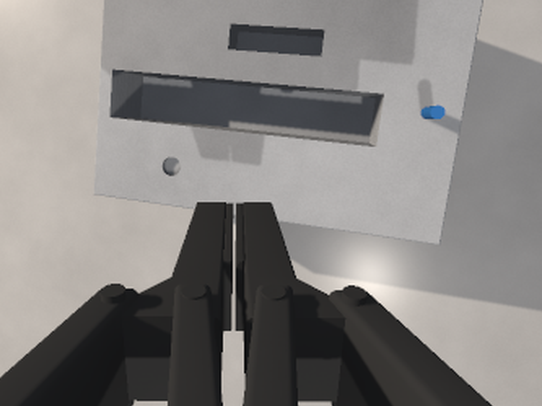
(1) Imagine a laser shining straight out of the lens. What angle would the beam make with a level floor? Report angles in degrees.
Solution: 77°
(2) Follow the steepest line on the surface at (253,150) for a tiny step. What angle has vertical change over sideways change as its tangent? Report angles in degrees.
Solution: 0°
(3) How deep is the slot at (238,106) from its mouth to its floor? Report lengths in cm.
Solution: 3 cm
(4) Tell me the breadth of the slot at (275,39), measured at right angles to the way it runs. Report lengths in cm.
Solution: 1 cm
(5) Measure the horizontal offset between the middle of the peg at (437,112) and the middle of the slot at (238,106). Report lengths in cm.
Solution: 7 cm
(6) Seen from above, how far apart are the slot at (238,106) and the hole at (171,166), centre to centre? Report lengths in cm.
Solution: 4 cm
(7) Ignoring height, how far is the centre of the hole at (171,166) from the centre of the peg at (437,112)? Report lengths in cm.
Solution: 10 cm
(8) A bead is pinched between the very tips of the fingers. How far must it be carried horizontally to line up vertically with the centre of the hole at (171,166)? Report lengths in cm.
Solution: 4 cm
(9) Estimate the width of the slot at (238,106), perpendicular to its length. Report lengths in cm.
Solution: 2 cm
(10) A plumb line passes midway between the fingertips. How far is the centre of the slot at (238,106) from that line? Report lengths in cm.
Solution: 4 cm
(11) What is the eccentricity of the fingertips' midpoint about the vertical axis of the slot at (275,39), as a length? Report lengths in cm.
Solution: 7 cm
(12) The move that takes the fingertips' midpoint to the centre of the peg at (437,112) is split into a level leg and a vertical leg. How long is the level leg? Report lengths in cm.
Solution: 7 cm
